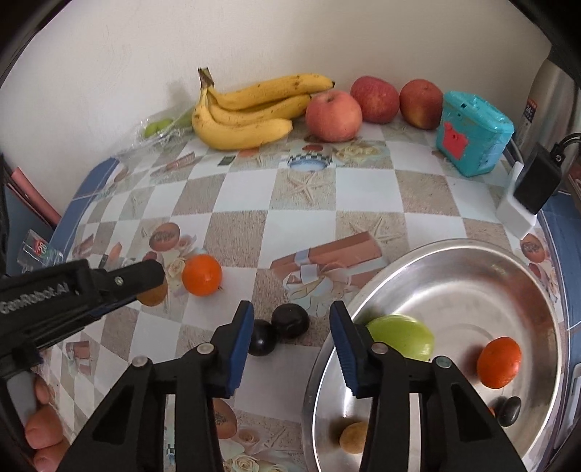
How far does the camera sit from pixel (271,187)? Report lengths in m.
Approximately 0.232 m.

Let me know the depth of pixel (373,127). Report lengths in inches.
About 10.4 in from the camera.

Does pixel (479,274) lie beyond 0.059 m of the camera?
yes

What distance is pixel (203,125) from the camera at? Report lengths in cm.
Depth: 27.5 cm.

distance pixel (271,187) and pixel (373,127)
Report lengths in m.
I get 0.176 m.

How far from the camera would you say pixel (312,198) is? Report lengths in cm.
21.5 cm or so.

